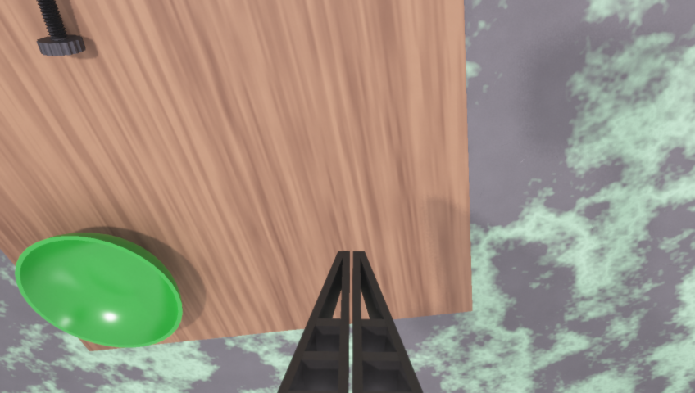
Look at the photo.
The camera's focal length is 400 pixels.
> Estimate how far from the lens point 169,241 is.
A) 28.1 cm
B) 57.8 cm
A)
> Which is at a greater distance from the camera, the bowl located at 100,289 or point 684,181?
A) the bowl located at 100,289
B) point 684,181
A)
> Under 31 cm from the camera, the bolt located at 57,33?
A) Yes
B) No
A)
